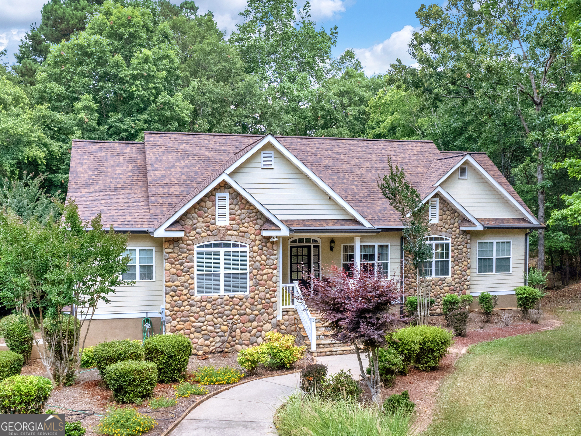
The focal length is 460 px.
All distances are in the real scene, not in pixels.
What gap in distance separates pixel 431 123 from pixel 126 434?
27364mm

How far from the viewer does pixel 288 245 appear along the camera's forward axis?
54.3ft

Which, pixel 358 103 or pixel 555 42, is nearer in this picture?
pixel 555 42

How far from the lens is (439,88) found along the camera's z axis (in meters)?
24.2

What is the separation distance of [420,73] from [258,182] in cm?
1394

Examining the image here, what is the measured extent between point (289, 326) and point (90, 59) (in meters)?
20.2

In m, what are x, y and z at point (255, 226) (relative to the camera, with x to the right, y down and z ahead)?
(-1.06, 0.27, 13.84)

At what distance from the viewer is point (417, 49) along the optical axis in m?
27.8

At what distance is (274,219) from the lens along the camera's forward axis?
13.7 metres

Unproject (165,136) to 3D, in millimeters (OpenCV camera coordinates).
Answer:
(-4935, -3187, 18172)

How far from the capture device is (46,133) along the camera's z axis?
78.4 ft

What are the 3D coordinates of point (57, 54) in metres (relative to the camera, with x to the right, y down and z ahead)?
(-12.70, -8.93, 25.22)

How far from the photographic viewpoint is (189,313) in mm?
13312

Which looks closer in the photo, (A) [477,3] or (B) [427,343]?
(B) [427,343]

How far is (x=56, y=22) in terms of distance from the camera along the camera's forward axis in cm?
3422

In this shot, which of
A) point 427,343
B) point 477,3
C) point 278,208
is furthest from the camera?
point 477,3

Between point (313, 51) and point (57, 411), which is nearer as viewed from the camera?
point (57, 411)

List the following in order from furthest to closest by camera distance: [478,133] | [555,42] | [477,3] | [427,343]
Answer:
[477,3] > [478,133] > [555,42] > [427,343]

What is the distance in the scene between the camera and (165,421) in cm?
821

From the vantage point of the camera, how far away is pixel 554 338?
13547 millimetres

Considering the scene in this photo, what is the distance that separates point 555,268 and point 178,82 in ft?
85.7

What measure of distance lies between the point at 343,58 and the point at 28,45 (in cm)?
2728

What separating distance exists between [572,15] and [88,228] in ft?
53.5
